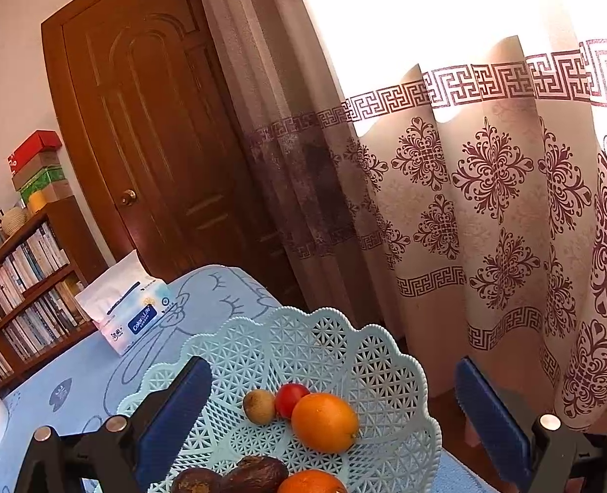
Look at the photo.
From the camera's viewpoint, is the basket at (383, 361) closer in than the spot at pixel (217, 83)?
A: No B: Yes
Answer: B
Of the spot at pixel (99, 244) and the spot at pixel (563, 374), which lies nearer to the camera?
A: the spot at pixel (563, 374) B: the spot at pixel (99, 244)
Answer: A
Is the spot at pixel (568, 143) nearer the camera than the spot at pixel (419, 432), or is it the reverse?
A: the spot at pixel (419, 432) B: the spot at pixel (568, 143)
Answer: A
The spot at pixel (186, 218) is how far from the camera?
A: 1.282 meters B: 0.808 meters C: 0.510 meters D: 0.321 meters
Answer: A
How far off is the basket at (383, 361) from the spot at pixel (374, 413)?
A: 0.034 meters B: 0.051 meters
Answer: A
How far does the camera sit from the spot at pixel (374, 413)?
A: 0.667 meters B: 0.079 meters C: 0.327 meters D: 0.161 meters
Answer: D
